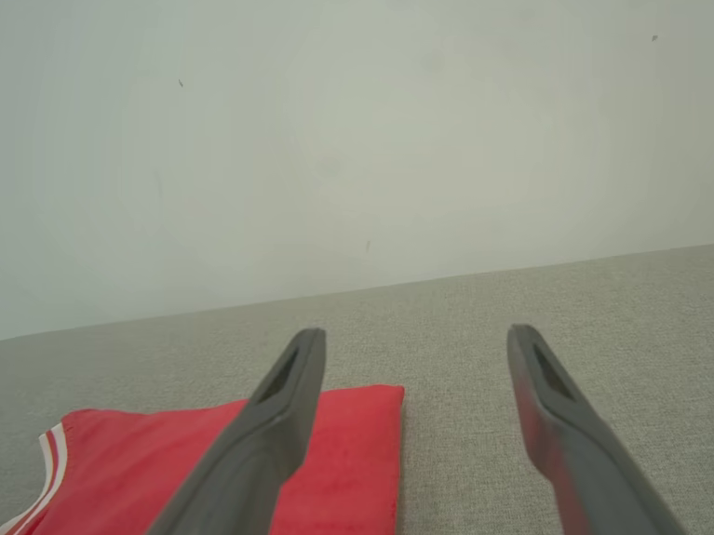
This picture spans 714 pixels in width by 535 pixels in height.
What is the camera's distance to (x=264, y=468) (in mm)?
76

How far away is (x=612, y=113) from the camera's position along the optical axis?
1.777 ft

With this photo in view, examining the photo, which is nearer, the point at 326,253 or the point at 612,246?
the point at 612,246

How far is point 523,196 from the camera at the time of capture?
598 millimetres

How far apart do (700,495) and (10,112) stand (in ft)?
2.90

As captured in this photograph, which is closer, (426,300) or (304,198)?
(426,300)

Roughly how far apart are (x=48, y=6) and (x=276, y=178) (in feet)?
1.11

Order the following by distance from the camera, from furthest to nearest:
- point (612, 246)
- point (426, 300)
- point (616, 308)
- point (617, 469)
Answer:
1. point (612, 246)
2. point (426, 300)
3. point (616, 308)
4. point (617, 469)

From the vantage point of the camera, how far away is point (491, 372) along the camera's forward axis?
0.30 meters

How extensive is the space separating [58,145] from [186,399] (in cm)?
52.5

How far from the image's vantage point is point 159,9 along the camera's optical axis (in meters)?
0.62

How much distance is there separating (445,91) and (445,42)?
0.172ft

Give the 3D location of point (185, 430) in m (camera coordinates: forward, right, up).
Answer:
(0.285, -0.103, -0.099)

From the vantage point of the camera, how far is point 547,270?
44.4cm

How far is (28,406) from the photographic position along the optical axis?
418mm

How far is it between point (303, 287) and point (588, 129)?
45.1 cm

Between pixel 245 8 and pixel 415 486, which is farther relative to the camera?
pixel 245 8

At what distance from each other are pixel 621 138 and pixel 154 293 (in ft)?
2.35

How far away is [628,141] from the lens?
547 millimetres

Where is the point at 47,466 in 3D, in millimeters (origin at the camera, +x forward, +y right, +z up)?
(298, -192, -125)

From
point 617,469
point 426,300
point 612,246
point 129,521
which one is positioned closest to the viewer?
point 617,469

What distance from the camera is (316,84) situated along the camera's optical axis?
0.61 m

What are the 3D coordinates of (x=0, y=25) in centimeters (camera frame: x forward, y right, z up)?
(67.7, -45.1, 30.6)
